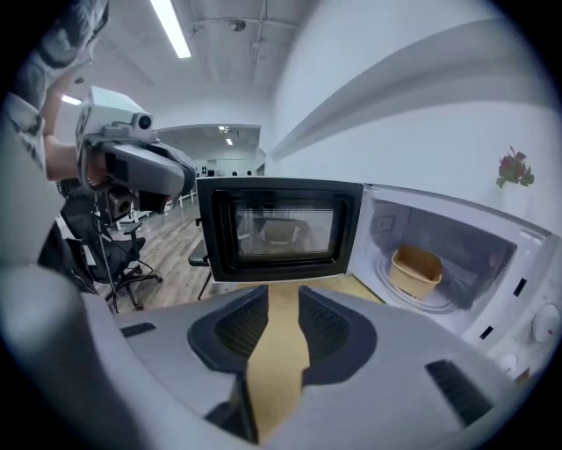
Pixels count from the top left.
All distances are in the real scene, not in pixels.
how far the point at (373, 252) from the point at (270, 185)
About 13.3 inches

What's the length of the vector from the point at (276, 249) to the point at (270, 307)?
About 5.0 inches

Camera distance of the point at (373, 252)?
About 13.2 inches

